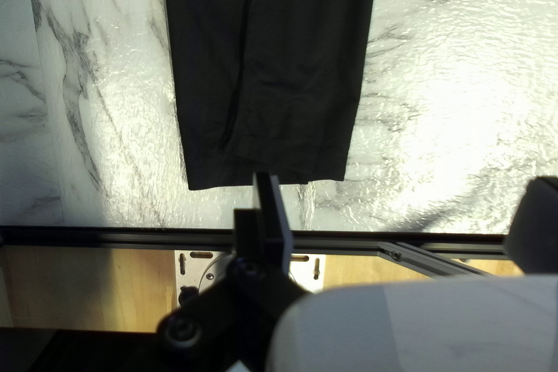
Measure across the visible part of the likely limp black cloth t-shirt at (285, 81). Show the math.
Real size ≈ 19.6 cm
Edge pixels: (174, 81), (361, 81)
Size in pixels = 361 - 174 = 187 px
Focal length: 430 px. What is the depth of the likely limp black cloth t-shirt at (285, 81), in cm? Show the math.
Distance = focal length · real size / size in pixels = 430 · 19.6 / 187 = 45.1 cm
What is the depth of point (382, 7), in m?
0.42
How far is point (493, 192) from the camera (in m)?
0.48
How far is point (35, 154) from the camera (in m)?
0.51
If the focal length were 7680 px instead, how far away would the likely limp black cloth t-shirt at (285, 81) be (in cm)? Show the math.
Distance = focal length · real size / size in pixels = 7680 · 19.6 / 187 = 805.0 cm
